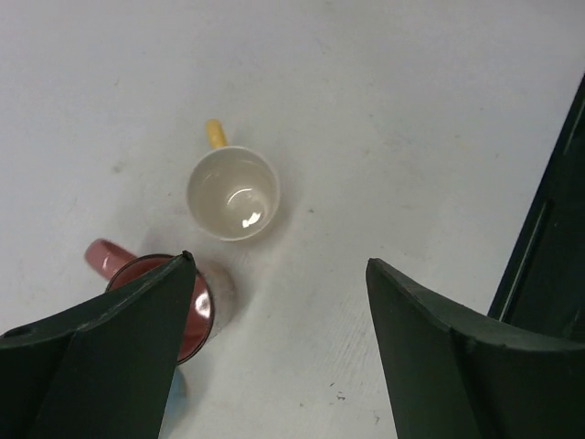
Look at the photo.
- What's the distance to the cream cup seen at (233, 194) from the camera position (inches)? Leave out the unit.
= 15.5
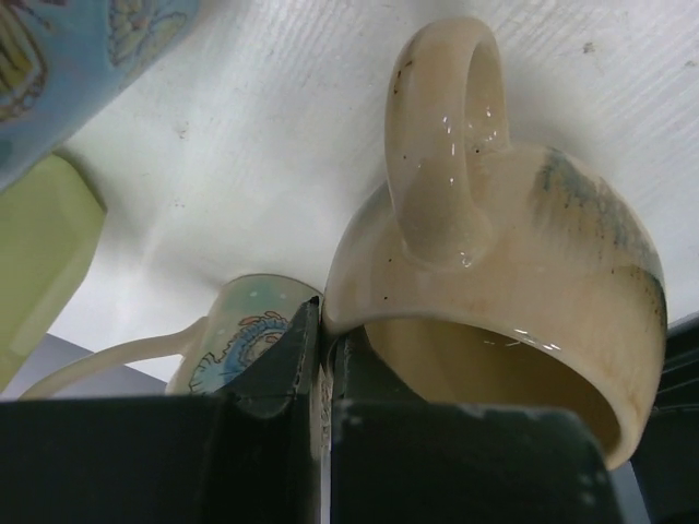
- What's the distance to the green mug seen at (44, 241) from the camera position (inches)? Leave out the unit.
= 6.5
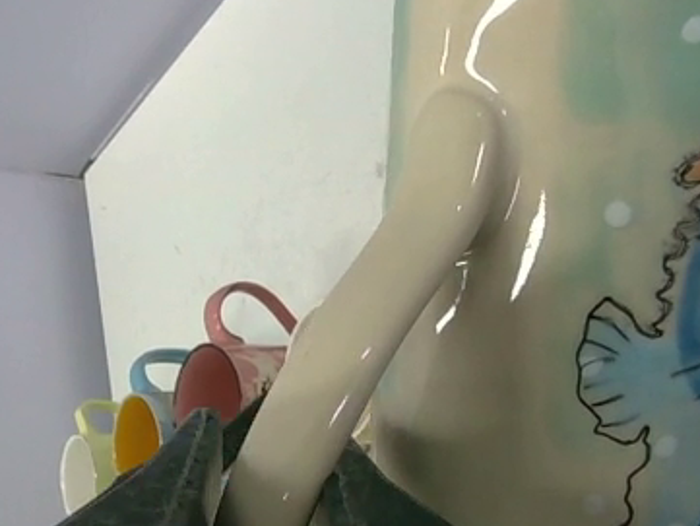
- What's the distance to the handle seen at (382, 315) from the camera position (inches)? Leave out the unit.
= 4.3
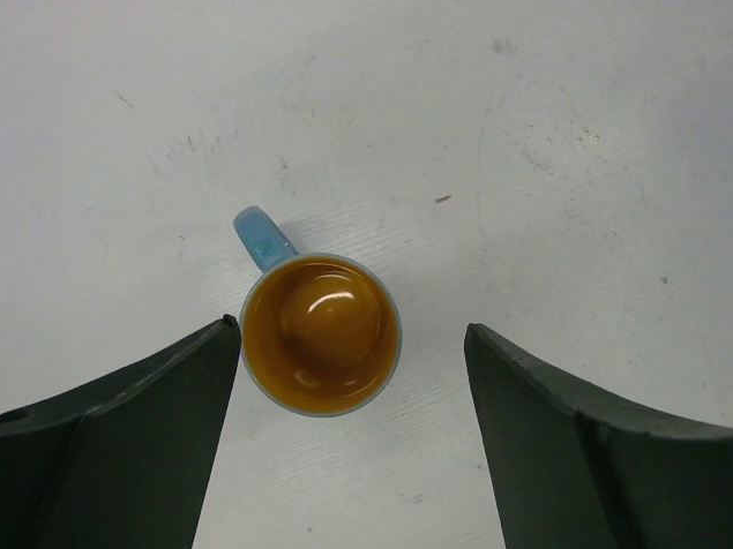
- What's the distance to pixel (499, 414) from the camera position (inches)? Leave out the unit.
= 4.4
